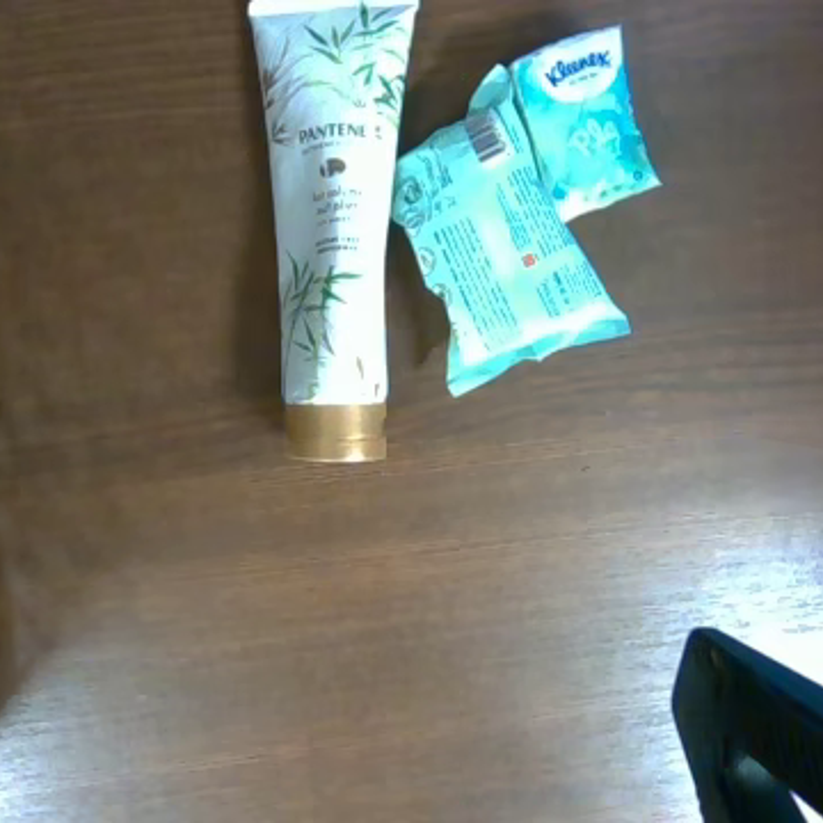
If this photo were turned upside down, which would then appear lower in it: the teal wipes pack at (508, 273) or the Pantene tube?
Answer:
The Pantene tube
Shifting my gaze from the teal wipes pack to the Pantene tube in this shot, do my eyes move left or right?
Answer:
Left
Suppose the teal wipes pack leans over sideways onto the Pantene tube. Which side of the teal wipes pack should be propped, left or right, camera's view?
Answer:
Left
If the image is revealed gradually from the bottom up, which of the teal wipes pack or the Pantene tube appears last?
Answer:
The Pantene tube
